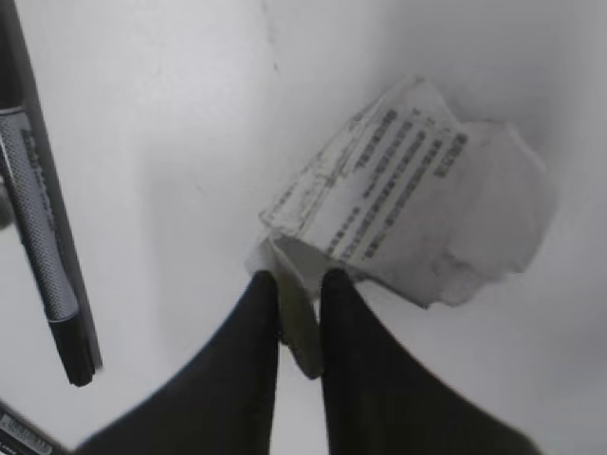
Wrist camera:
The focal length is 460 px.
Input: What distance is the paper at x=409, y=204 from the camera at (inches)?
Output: In this image, the depth of the paper at x=409, y=204 is roughly 4.3 in.
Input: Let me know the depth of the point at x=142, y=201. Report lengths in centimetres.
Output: Looking through the camera, the point at x=142, y=201 is about 13.1 cm away.
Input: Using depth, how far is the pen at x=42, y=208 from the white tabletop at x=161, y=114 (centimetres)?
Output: A straight line from the pen at x=42, y=208 to the white tabletop at x=161, y=114 would be 4.2 cm long.
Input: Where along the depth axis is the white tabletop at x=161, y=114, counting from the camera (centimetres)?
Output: From the viewpoint of this photo, the white tabletop at x=161, y=114 is 12.0 cm away.
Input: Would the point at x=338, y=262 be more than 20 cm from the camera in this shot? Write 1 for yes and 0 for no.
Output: 0
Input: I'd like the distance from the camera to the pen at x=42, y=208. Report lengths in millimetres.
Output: The z-distance from the camera to the pen at x=42, y=208 is 126 mm.
